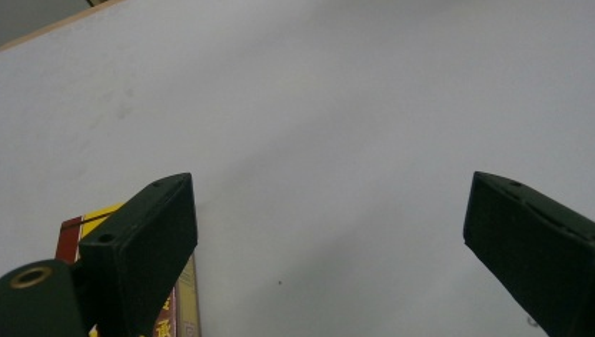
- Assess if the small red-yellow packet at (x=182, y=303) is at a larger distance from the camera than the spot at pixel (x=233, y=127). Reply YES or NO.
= NO
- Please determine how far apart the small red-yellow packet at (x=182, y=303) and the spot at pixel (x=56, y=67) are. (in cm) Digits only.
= 26.9
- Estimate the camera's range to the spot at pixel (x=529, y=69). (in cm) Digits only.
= 19.5
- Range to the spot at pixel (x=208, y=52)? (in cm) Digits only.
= 25.8
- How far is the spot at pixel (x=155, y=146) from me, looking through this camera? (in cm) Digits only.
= 20.9
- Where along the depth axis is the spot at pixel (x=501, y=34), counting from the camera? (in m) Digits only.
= 0.215
